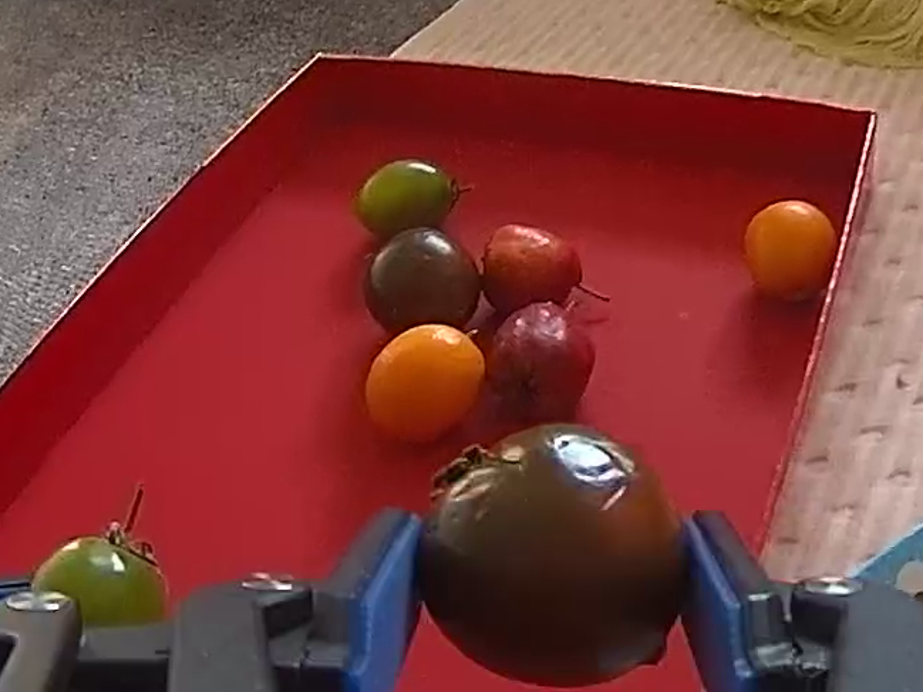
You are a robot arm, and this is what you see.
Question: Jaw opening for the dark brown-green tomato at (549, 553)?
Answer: Roughly 3.3 centimetres.

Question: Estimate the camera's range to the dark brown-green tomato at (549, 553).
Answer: It's about 12.5 centimetres away.

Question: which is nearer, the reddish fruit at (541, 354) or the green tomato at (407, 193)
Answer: Going with the reddish fruit.

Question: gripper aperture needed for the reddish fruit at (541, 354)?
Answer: Roughly 3.0 centimetres.

